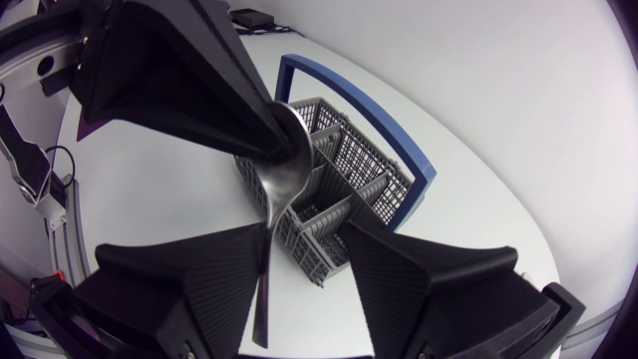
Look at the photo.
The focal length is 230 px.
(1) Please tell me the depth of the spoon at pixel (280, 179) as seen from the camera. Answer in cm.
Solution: around 12.3 centimetres
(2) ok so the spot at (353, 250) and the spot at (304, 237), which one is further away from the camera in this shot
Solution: the spot at (304, 237)
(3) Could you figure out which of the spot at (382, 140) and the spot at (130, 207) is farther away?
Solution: the spot at (382, 140)
